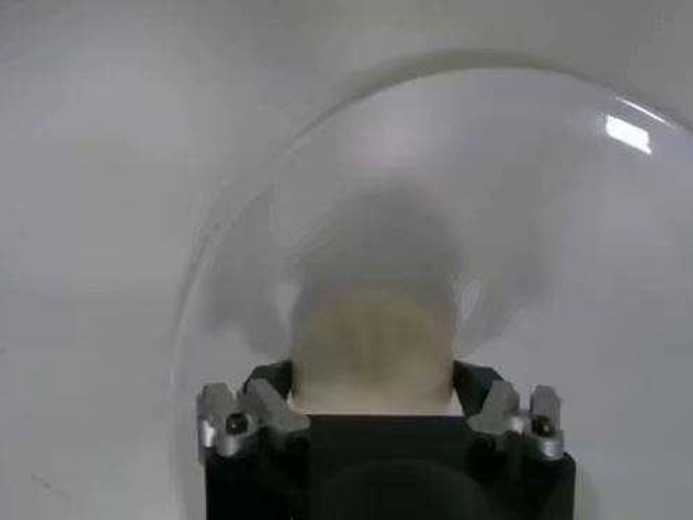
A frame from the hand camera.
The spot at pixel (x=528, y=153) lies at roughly 23.3 cm from the camera.
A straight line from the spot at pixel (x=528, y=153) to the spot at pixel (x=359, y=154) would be 8.6 cm long.
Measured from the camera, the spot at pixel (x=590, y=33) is 24.6 cm away.
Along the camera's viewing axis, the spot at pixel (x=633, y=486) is 23.7 cm out.
